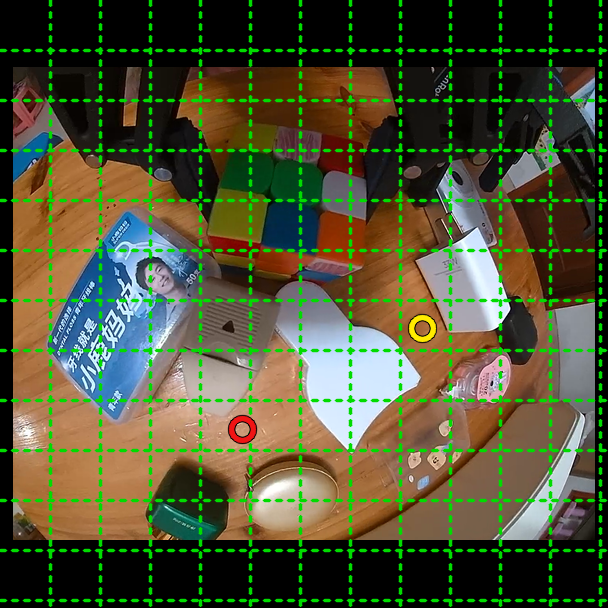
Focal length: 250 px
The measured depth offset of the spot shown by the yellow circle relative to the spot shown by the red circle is 27 millimetres.
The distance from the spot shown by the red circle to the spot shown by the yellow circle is 115 millimetres.
